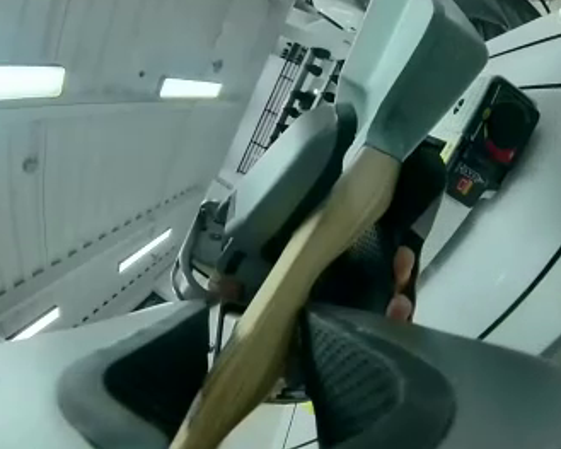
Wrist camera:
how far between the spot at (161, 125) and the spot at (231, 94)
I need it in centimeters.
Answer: 163.3
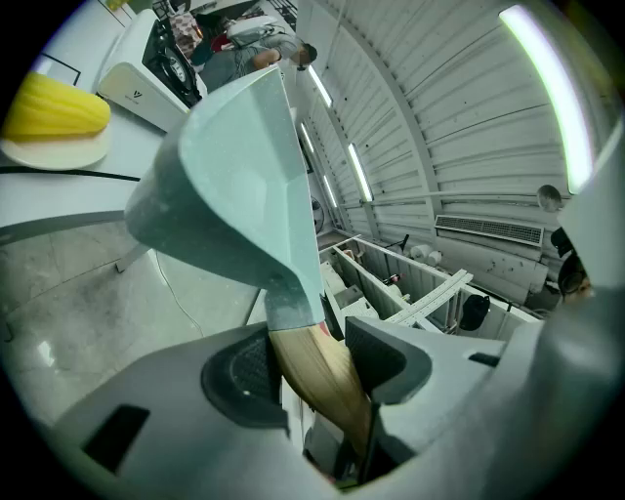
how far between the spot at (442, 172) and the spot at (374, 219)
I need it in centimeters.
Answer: 219.2
